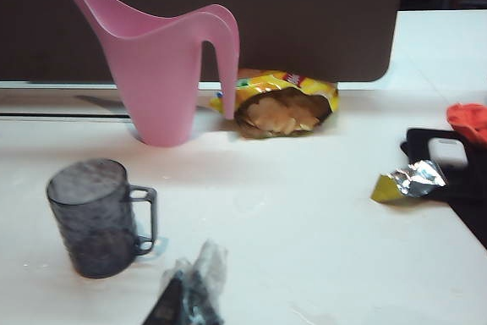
**How far off are the gripper fingertips from the foil wrapper at <408, 182>, in millimeters?**
Close to 447 millimetres.

